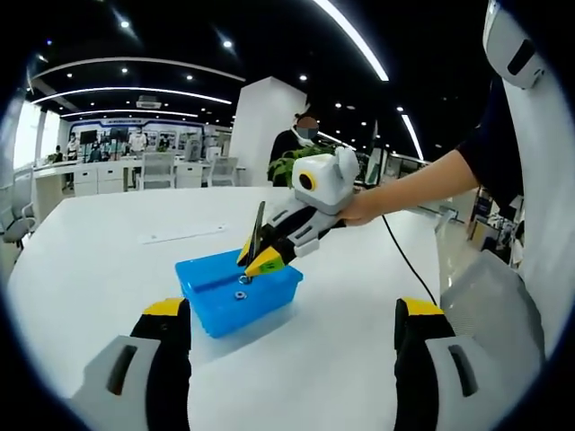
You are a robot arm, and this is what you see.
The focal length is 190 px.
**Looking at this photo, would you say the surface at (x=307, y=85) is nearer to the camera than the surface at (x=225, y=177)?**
No.

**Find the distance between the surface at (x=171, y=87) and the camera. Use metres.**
~3.2 m.

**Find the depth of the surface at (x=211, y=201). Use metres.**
~0.8 m.

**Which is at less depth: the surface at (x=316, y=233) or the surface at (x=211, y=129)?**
The surface at (x=316, y=233).

